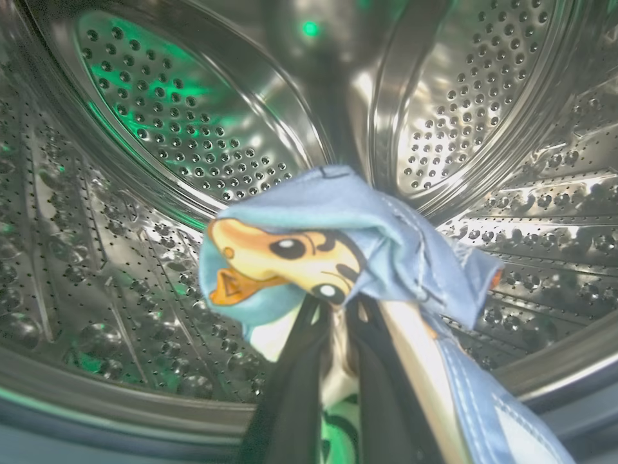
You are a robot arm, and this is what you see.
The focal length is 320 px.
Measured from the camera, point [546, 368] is 14.5 cm away.
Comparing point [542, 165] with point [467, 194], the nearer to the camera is point [542, 165].
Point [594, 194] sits 22.9 cm from the camera.
